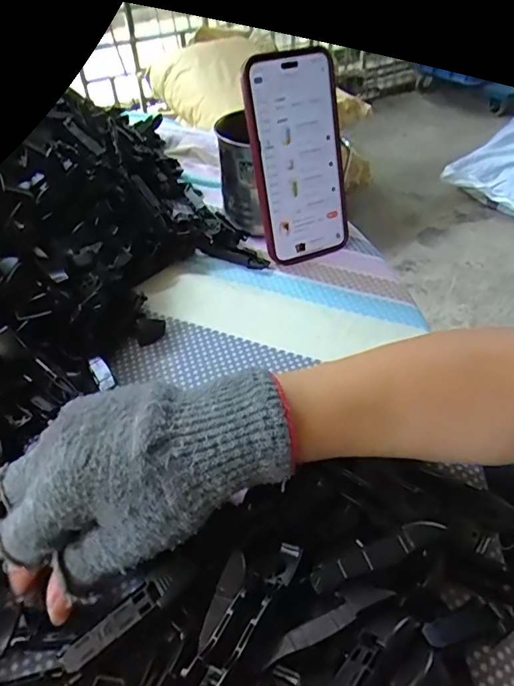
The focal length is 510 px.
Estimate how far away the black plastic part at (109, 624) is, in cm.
22.1
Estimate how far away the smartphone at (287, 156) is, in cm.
41.1
